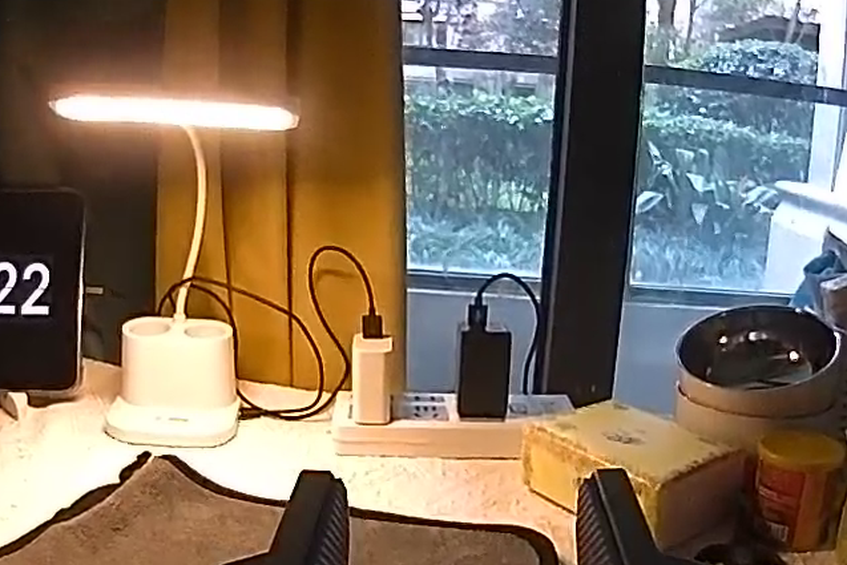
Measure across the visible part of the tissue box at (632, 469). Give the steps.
Real size: about 14.6 cm
Edge pixels: (526, 428), (732, 509)
Size in the image = sqrt((732 - 526)^2 + (509 - 428)^2) = 221 px
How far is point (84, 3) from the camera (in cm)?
63.0
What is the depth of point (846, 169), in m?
2.309
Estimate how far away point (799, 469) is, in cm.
45.6
